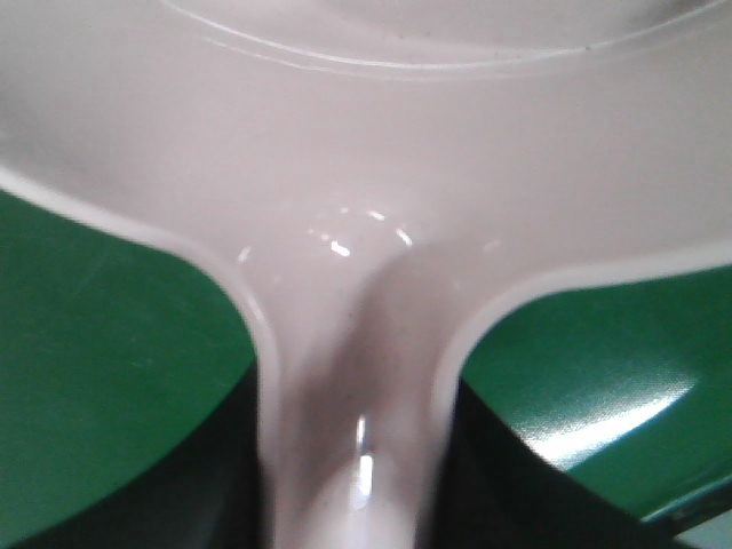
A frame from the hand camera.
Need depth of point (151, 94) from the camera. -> 12 cm
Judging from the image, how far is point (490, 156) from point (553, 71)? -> 2 cm
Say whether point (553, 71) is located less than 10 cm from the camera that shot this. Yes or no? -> No
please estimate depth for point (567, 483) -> 7 cm
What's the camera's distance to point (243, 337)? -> 19 cm
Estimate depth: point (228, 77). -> 13 cm
